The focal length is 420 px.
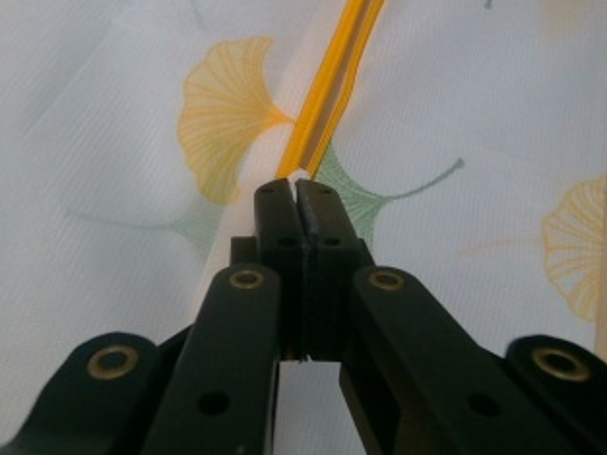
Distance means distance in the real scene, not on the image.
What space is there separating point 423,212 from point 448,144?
0.027 meters

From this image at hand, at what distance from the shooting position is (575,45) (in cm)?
17.2

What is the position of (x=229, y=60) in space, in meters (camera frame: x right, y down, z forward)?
(-0.025, -0.056, 0.139)

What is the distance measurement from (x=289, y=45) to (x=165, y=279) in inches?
3.56

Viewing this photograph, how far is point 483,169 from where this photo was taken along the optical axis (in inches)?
5.78

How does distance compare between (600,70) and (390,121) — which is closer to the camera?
(390,121)

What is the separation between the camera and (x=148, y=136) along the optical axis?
0.125 metres

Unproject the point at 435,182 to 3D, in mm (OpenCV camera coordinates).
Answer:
(42, -15, 142)

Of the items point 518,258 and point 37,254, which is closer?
point 37,254

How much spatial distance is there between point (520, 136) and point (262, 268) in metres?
0.118

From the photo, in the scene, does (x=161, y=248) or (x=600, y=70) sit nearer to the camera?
(x=161, y=248)

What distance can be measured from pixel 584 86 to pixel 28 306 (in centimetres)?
20.2

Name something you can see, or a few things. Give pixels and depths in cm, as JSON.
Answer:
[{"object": "orange zipper", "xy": [328, 82], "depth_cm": 14.3}]

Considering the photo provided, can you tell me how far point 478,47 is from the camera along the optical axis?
162 millimetres

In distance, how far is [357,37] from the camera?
15.2 cm

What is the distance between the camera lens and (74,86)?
12.4 centimetres

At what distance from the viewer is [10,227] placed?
10.8 cm

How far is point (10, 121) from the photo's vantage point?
116mm
